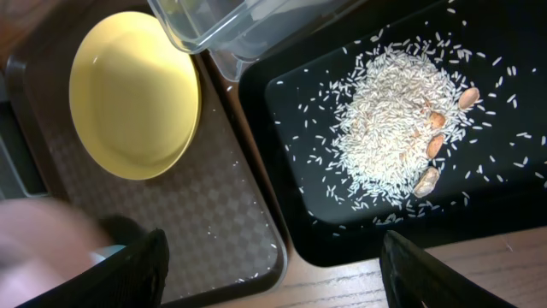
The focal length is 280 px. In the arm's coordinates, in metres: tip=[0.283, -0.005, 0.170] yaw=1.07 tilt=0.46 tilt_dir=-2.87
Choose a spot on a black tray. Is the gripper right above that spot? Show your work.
Black tray: at (504, 31)
Spot straight below the gripper: (333, 171)
Error right in the image ≈ 0.124 m
Error up in the image ≈ 0.115 m
Image right, in the arm's axes = (cos(yaw), sin(yaw)) = (cos(1.07), sin(1.07)) = (0.480, 0.877)
Image up, in the arm's axes = (-sin(yaw), cos(yaw)) = (-0.877, 0.480)
Move = error right × image right + error up × image up = 0.124 × (0.480, 0.877) + 0.115 × (-0.877, 0.480) = (-0.041, 0.164) m
Target = tip + move = (0.283, -0.005) + (-0.041, 0.164) = (0.242, 0.159) m
Distance to move = √((-0.041)² + 0.164²) = 0.169 m
Lined up (within 0.02 m)? 0.169 ≥ 0.02, so no
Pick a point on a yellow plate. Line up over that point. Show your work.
Yellow plate: at (135, 106)
Spot straight below the gripper: (333, 171)
Error right in the image ≈ -0.232 m
Error up in the image ≈ 0.063 m
Image right, in the arm's axes = (cos(yaw), sin(yaw)) = (cos(1.07), sin(1.07)) = (0.480, 0.877)
Image up, in the arm's axes = (-sin(yaw), cos(yaw)) = (-0.877, 0.480)
Move = error right × image right + error up × image up = -0.232 × (0.480, 0.877) + 0.063 × (-0.877, 0.480) = (-0.167, -0.173) m
Target = tip + move = (0.283, -0.005) + (-0.167, -0.173) = (0.116, -0.178) m
Distance to move = √((-0.167)² + (-0.173)²) = 0.240 m
Lined up before moving (within 0.02 m)? 0.240 ≥ 0.02, so no
